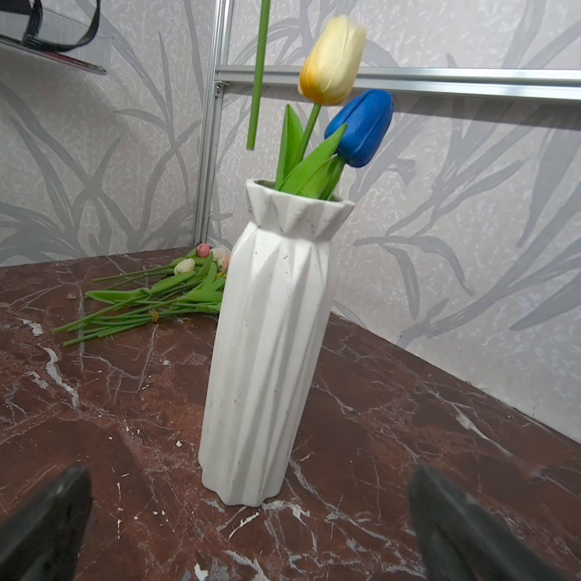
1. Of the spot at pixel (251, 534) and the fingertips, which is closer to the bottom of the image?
The spot at pixel (251, 534)
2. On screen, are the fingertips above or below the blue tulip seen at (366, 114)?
Below
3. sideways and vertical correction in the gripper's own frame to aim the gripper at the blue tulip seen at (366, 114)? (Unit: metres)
0.07 right, 0.09 up
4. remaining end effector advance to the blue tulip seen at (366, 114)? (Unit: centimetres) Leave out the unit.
15
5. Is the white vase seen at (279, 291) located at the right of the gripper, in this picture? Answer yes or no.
Yes
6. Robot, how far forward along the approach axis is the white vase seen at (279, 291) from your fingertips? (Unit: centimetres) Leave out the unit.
12
